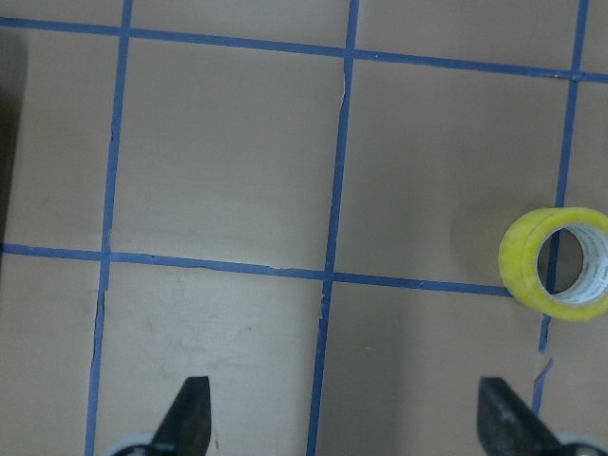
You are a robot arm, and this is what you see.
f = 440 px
Side of the tape at column 583, row 301 with respect to the end effector: left or right?
Answer:
right
remaining fingertip advance to the tape at column 583, row 301 in millimeters? A rough figure will do.
Answer:
278 millimetres
